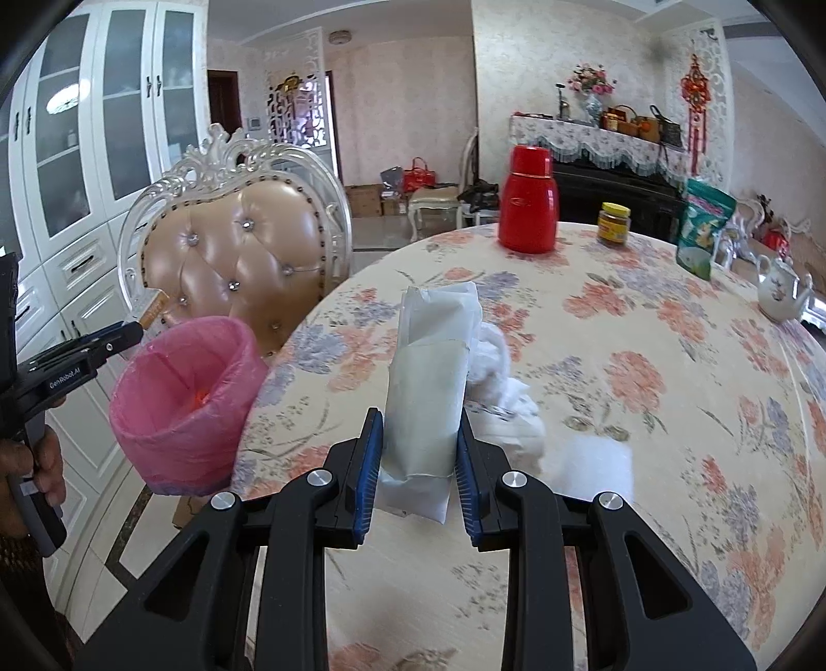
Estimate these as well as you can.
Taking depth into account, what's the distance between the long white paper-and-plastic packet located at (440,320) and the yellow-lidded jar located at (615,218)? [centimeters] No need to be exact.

79

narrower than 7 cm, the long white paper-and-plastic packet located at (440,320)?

yes

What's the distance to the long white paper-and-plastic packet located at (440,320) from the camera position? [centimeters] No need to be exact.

12

